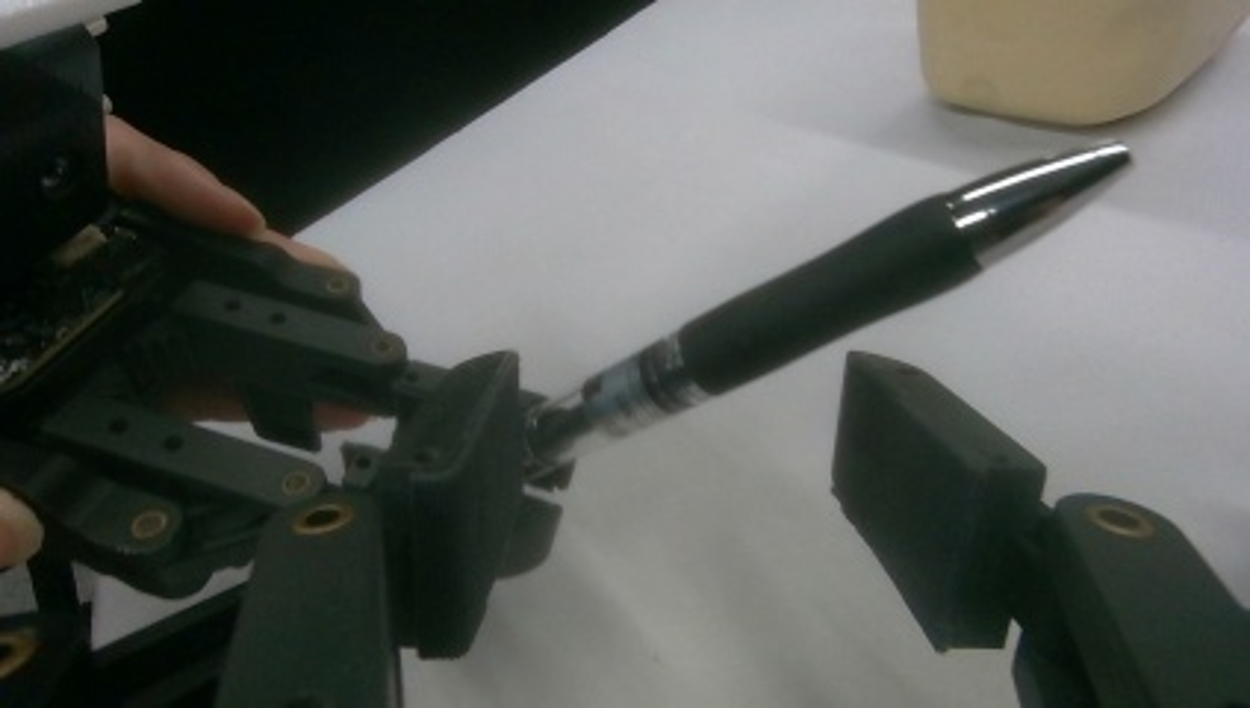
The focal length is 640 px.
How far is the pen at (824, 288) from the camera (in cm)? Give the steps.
Real span ≈ 1.0 cm
Edges: (811, 261), (847, 333)
Apparent span = √((847 - 811)² + (333 - 261)²) = 80 px
Distance from the camera = focal length · real span / apparent span = 640 · 1.0 / 80 = 8.0 cm
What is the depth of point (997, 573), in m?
0.071
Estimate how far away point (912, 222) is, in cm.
7.4
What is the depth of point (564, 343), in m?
0.235
